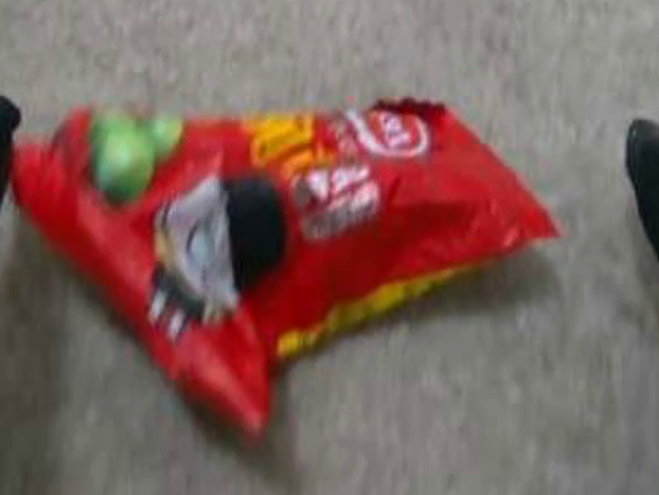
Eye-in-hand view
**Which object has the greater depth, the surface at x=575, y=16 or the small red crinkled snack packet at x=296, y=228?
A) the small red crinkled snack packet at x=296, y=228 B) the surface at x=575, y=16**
B) the surface at x=575, y=16

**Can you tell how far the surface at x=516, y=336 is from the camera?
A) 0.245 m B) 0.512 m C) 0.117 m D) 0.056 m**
C) 0.117 m

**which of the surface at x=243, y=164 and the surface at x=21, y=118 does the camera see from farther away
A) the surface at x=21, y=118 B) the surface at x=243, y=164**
A) the surface at x=21, y=118

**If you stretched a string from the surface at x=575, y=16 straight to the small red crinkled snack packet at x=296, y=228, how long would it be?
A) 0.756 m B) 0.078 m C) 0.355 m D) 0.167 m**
B) 0.078 m

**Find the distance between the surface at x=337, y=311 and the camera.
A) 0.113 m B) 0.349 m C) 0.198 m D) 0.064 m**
A) 0.113 m

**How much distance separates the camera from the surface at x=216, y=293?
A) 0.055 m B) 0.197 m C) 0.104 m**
C) 0.104 m

